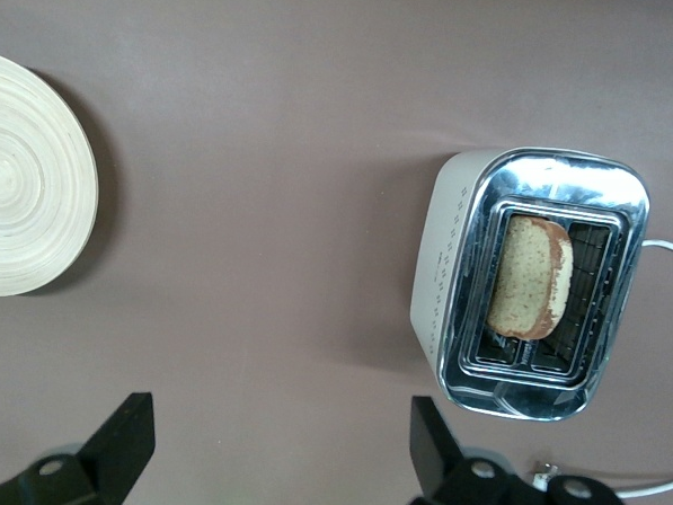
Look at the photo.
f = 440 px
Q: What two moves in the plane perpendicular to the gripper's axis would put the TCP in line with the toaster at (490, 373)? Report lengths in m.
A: Right 0.177 metres, down 0.086 metres.
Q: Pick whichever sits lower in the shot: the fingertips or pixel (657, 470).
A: Pixel (657, 470).
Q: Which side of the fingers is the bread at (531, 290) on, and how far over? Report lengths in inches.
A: Right 7.5 inches.
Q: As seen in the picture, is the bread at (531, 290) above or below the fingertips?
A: Above.
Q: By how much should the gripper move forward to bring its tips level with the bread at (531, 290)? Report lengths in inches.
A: 7.5 inches.
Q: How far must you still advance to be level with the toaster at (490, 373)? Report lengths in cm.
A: 23.0 centimetres.
